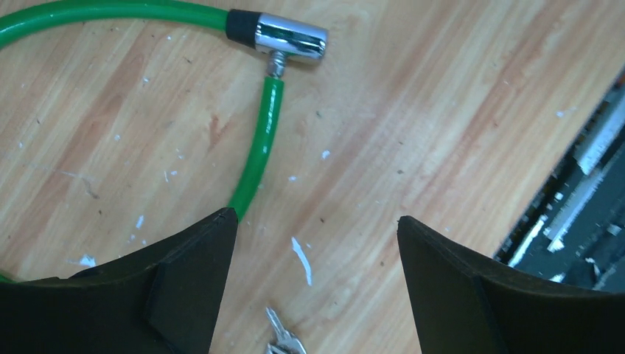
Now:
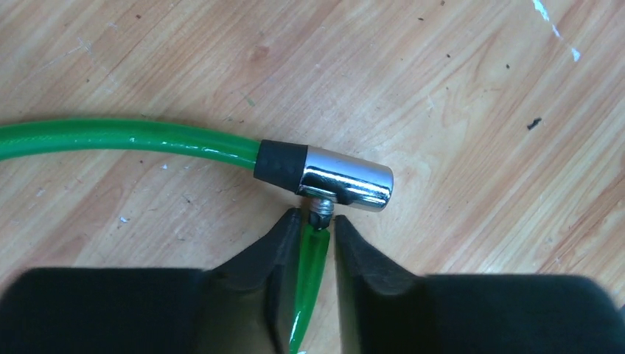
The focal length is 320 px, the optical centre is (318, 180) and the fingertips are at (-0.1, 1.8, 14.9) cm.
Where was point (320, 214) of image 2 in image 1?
[276, 62]
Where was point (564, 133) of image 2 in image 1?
out of view
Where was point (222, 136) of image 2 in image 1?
[203, 7]
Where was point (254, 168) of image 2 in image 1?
[225, 29]
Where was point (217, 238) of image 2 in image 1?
[213, 87]
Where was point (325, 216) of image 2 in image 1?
[279, 64]
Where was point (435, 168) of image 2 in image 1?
[375, 13]
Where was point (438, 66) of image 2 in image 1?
out of view
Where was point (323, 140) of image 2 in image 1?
[276, 8]
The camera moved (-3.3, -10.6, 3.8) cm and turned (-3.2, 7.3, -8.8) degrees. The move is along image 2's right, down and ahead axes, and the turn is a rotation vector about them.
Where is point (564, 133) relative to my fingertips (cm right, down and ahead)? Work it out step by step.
Same point in image 1: out of view, so can't triangulate
Estimated depth ~ 17.3 cm
Right of the camera ~ 13.5 cm
Down from the camera ~ -2.6 cm
From the fingertips = (right, down, depth) - fingertips = (13.5, -2.6, 17.3) - (-0.1, 1.8, 14.9) = (13.6, -4.4, 2.4) cm
If I closed now, would that point be between the fingertips? no
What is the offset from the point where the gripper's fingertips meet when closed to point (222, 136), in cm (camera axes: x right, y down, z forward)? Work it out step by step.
Same point in image 1: (203, 7)
Lens distortion: small
Corrected for the turn = (203, 7) rotated by (3.2, -7.3, 8.8) degrees = (182, -47)
Shift in y = -47 - 136 = -183 px
Pixels from centre = -47 - 180 = -227 px
Depth = (focal length * move down - pixels from centre * move ahead) / shift = (320 * (-10.6) - (-227) * 3.8) / (-183) = (-3392 - (-862.6)) / (-183) = -2529.4 / (-183) = 13.8 cm
Right of the camera = (x - centre x) * depth / focal length = (222 - 318) * 13.8 / 320 = -4.1 cm
Down from the camera = (y - centre y) * depth / focal length = (136 - 180) * 13.8 / 320 = -1.9 cm
From the fingertips = (right, down, depth) - fingertips = (-4.1, -1.9, 13.8) - (-0.1, 1.8, 14.9) = (-4.0, -3.7, -1.1) cm
If I closed now, would that point be between the fingertips? no
